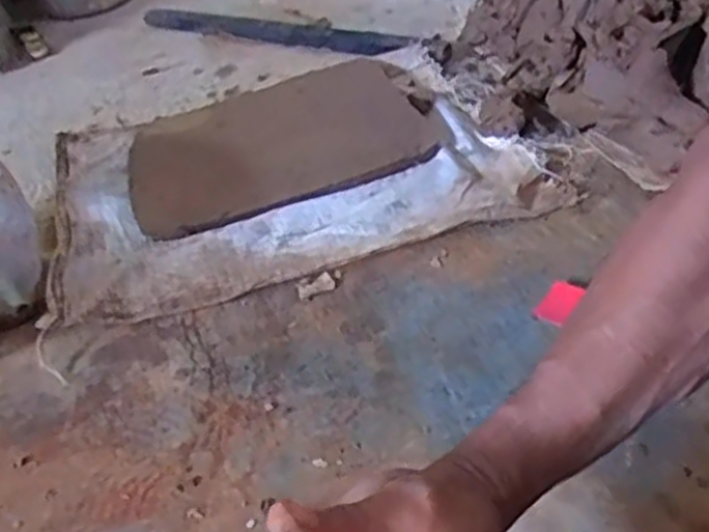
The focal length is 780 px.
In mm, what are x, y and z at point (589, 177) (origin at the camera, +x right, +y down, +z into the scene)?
(247, -91, 809)

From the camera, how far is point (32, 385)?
67.0cm

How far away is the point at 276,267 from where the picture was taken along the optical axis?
754 mm

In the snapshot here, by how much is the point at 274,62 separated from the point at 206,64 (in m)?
0.102

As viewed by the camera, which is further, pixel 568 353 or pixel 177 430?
pixel 177 430

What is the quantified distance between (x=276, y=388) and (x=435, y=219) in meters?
0.244

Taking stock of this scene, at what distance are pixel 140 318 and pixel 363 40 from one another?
60.9 centimetres

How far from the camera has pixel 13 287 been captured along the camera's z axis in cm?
70.0

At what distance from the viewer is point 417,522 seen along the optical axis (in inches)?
11.31

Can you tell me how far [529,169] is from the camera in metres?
0.809

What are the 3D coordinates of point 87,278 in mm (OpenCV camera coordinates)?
(-255, 14, 764)

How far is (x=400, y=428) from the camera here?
22.98 inches

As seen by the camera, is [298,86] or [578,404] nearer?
[578,404]

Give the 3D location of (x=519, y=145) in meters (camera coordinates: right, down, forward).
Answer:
(0.182, -0.130, 0.853)

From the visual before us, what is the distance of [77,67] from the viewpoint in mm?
1223

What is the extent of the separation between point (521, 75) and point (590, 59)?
0.107 meters

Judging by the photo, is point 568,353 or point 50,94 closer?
point 568,353

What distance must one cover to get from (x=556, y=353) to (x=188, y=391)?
36.7 centimetres

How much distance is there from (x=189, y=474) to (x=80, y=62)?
863mm

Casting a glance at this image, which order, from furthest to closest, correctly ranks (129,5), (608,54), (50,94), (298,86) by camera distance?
(129,5) → (50,94) → (298,86) → (608,54)

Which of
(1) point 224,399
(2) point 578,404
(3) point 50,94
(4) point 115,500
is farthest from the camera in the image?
(3) point 50,94

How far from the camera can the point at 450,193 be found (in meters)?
0.804

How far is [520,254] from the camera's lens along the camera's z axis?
2.390ft
